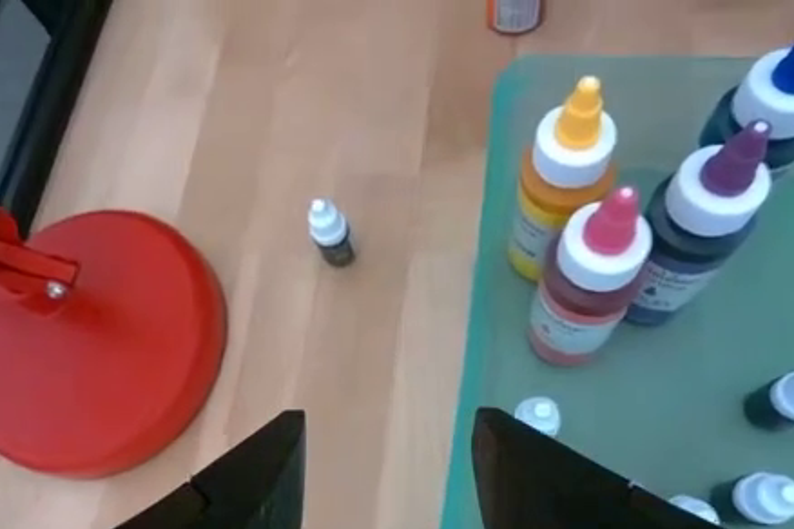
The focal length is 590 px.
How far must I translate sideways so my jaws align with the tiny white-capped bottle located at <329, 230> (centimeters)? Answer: left by 2cm
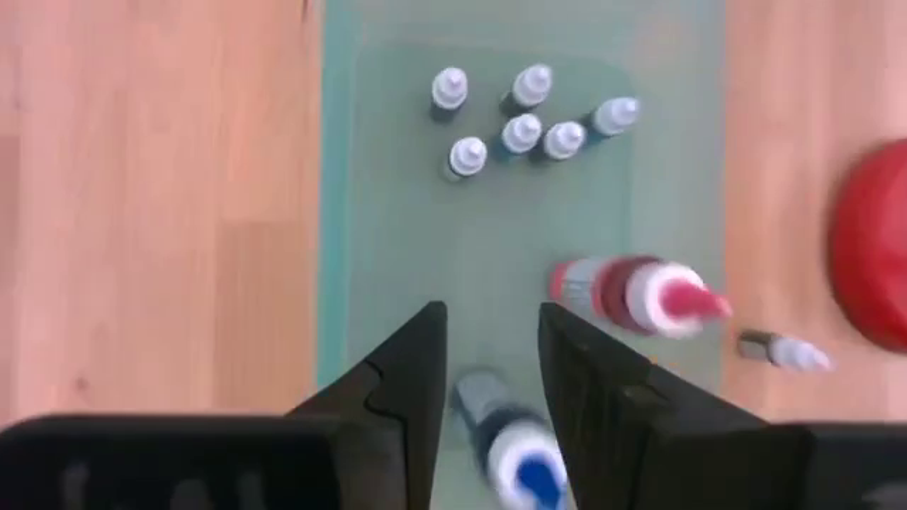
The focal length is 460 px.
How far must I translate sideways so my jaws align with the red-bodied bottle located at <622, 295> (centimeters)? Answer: right by 6cm
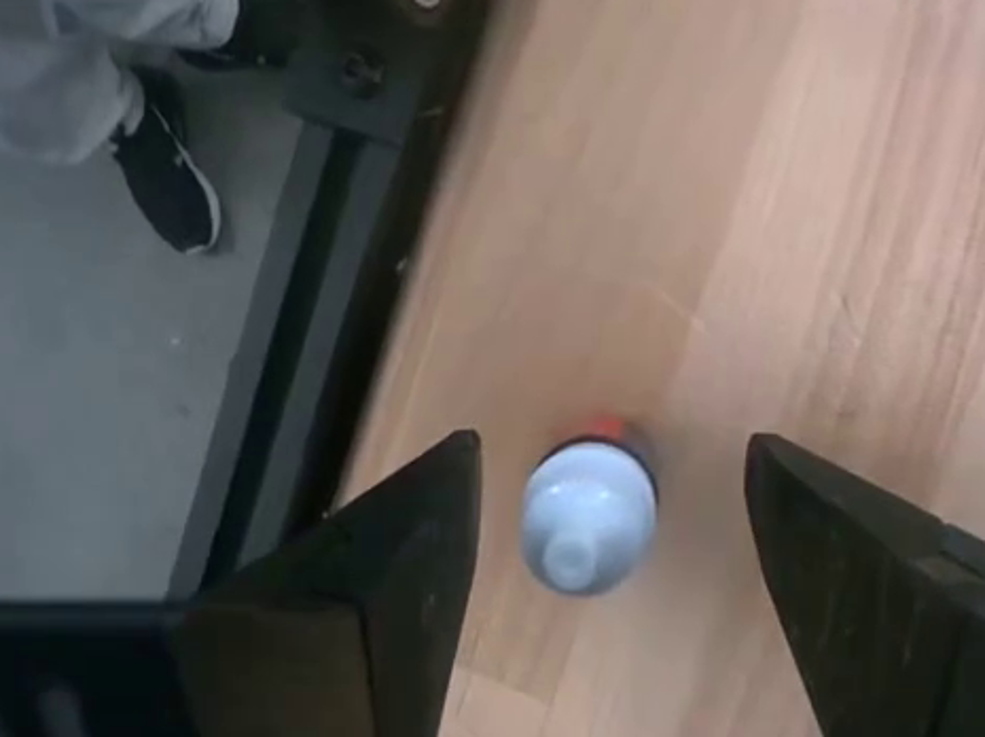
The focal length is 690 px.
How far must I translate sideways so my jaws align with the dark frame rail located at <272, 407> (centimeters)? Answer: left by 6cm
